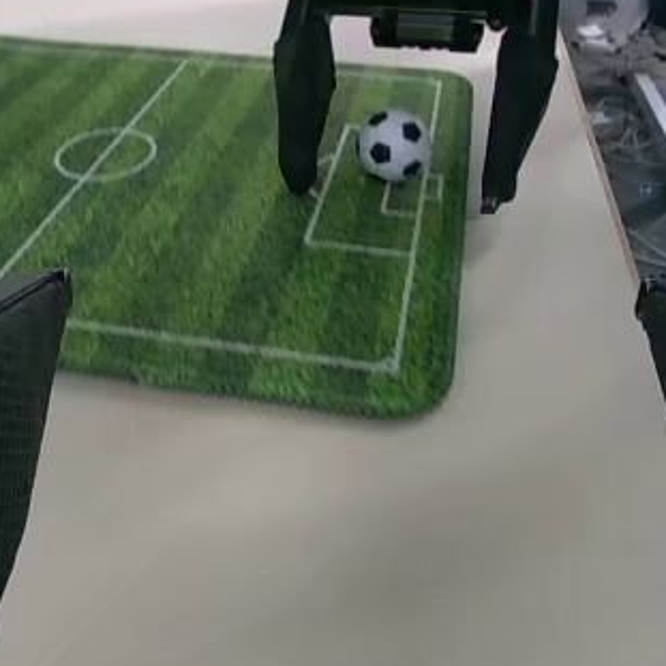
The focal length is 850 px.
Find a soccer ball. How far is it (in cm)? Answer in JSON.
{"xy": [392, 140], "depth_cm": 25.5}
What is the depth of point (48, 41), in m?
0.375
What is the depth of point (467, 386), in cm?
18.4
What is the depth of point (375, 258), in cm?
22.5
